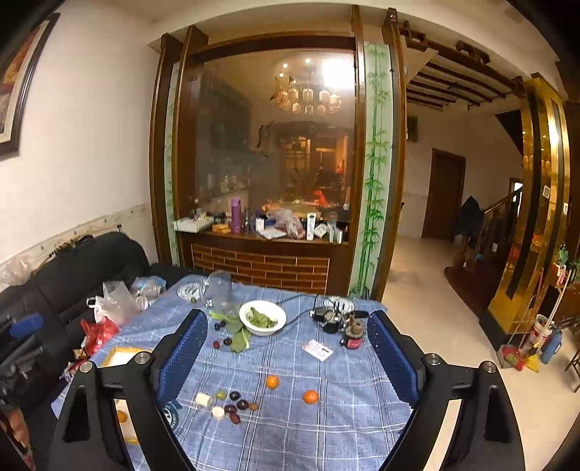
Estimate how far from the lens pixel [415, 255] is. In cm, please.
Approximately 341.0 cm.
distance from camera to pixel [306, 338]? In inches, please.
Approximately 26.8 in.
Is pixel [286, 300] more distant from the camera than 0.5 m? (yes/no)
yes
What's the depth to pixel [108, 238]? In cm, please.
I'd say 116.7 cm.
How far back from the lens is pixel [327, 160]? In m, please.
Maybe 1.316 m.
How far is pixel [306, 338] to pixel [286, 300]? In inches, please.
Close to 8.6 in.
